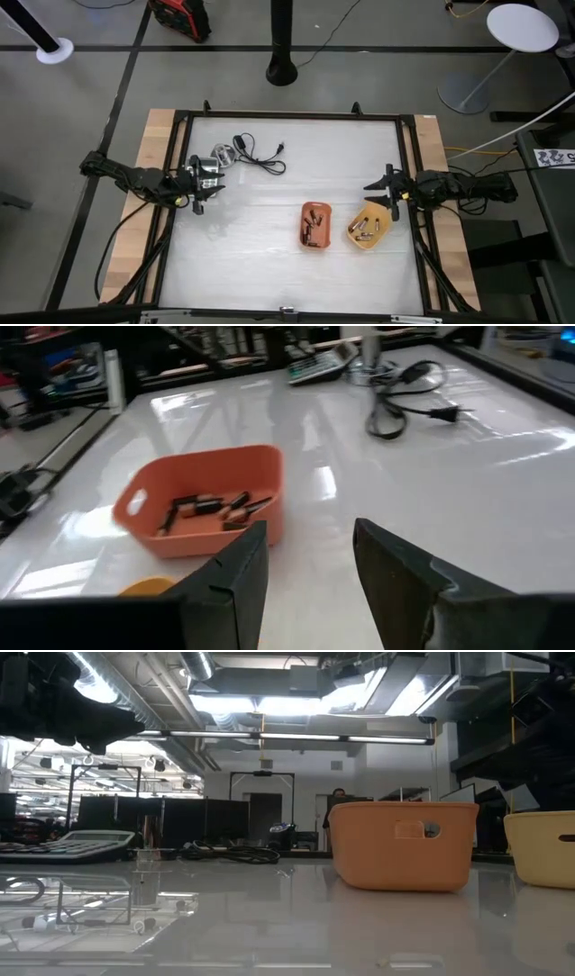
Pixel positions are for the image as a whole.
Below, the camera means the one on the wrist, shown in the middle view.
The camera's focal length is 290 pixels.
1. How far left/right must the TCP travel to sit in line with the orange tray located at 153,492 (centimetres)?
15.2 left
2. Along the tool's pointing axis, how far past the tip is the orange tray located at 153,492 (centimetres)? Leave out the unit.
19.4
